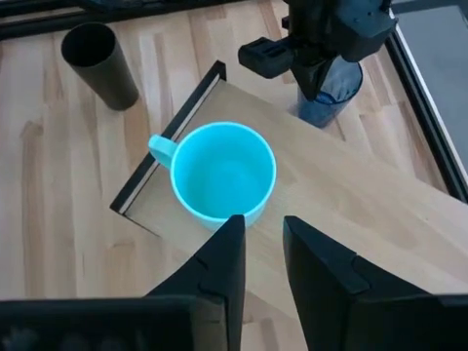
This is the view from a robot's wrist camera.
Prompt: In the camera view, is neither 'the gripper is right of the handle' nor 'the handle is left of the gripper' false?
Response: yes

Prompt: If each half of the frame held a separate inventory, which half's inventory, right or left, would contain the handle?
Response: left

